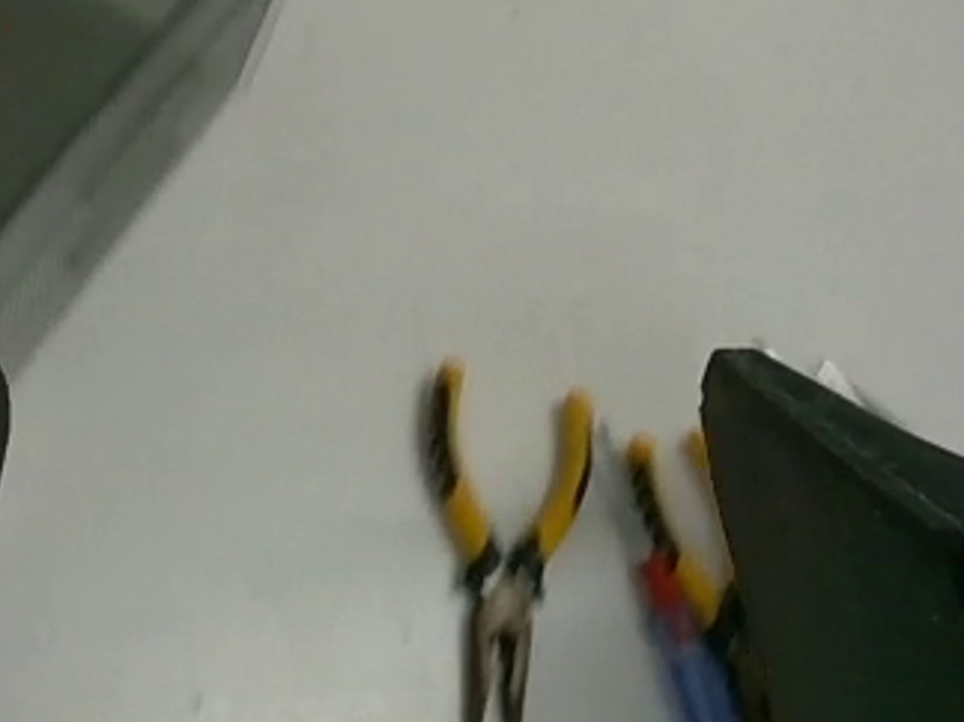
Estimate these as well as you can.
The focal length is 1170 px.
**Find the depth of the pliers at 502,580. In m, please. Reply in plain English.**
In camera coordinates, the pliers at 502,580 has a depth of 0.464 m.

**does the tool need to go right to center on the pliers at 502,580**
Yep.

